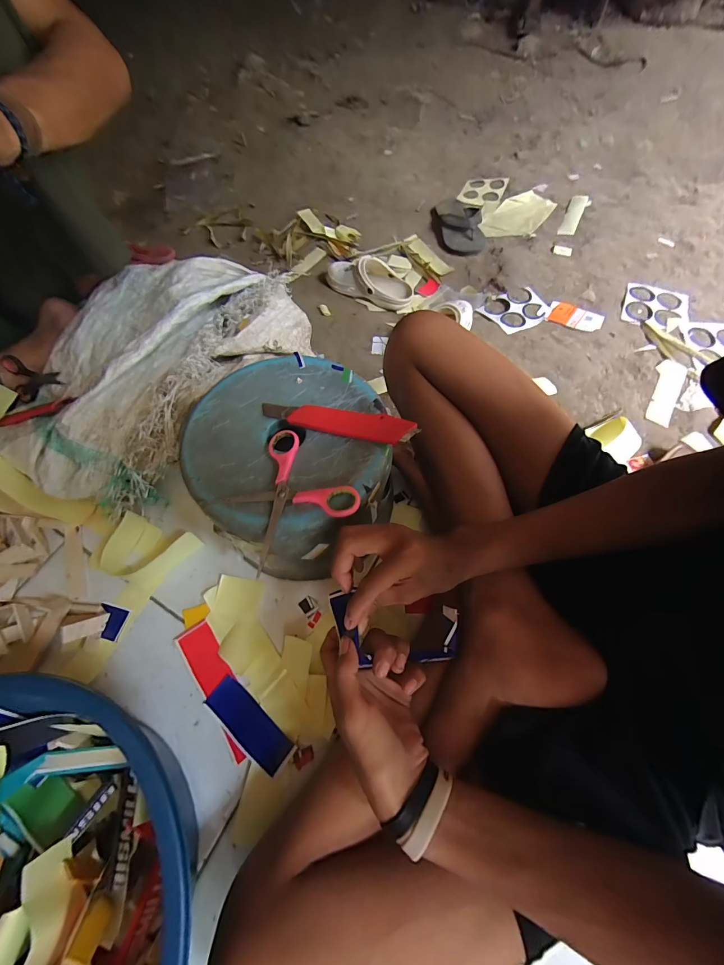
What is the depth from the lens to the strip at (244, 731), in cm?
40.5
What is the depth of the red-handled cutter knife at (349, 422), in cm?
38.5
